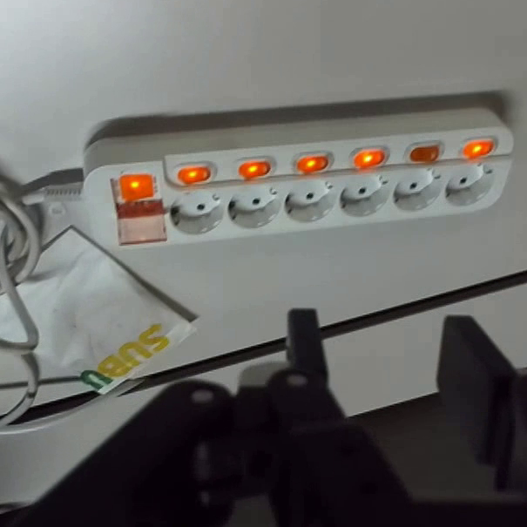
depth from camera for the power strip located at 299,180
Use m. 0.457
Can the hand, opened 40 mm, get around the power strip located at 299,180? nope
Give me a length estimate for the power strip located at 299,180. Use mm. 317
